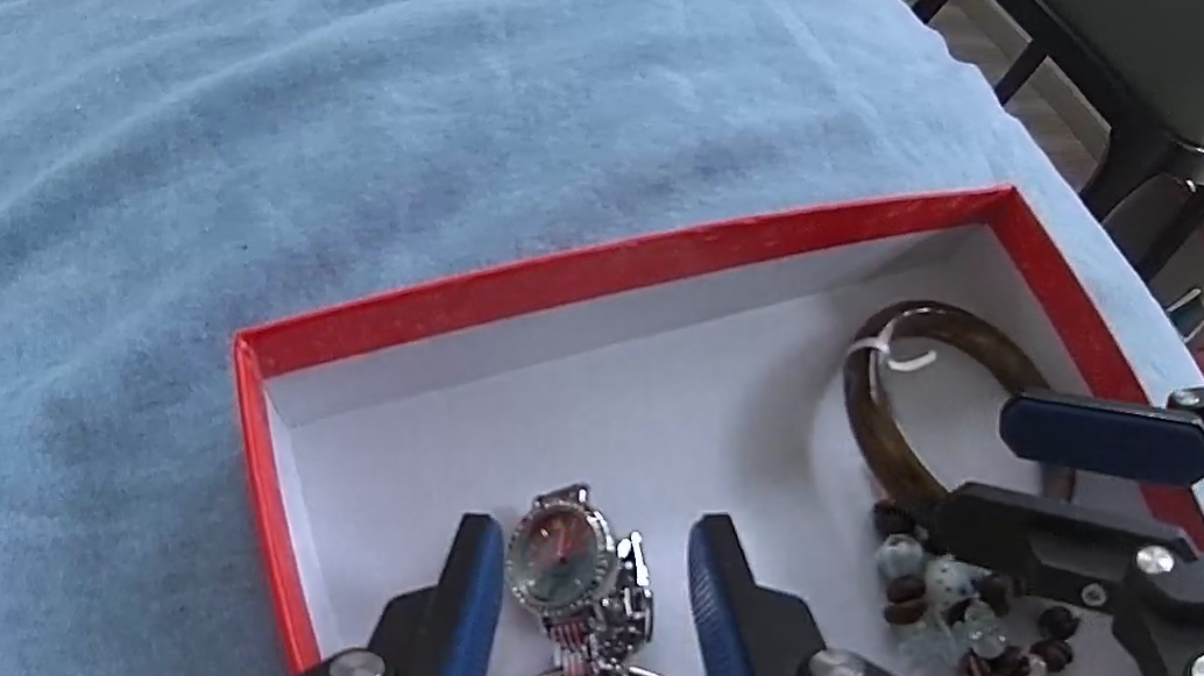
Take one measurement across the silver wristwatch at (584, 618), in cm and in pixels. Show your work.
Actual size: about 2.1 cm
Edge pixels: (549, 637), (648, 585)
Apparent size = sqrt((648 - 549)^2 + (637 - 585)^2) = 112 px
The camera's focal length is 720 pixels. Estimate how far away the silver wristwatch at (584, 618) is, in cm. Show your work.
Depth = focal length * actual size / apparent size = 720 * 2.1 / 112 = 13.5 cm
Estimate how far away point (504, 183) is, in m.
0.185
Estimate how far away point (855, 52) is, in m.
0.271
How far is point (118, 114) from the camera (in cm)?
16.7
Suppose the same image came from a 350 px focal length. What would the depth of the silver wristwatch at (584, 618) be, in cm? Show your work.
Depth = focal length * actual size / apparent size = 350 * 2.1 / 112 = 6.6 cm
